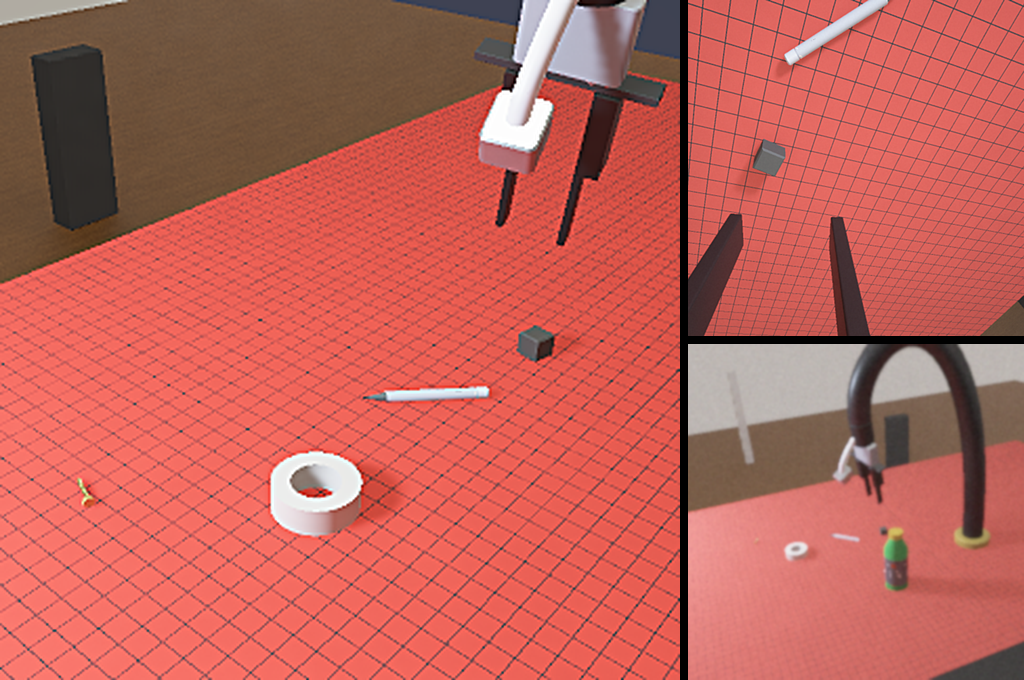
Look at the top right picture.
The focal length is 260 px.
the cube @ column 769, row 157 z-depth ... 7.6 inches
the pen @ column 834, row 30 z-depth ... 6.7 inches
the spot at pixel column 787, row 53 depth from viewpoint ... 6.8 inches
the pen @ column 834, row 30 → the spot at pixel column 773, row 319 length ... 13.6 inches
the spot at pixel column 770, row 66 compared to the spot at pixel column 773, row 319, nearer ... the spot at pixel column 770, row 66
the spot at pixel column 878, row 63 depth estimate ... 7.8 inches
